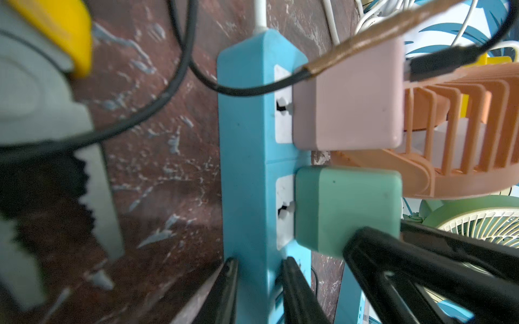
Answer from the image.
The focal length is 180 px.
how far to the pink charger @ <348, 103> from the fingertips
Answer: 8.6 cm
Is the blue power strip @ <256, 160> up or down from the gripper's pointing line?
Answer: up
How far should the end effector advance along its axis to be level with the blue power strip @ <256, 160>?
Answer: 1.3 cm
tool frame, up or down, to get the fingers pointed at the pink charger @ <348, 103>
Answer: up
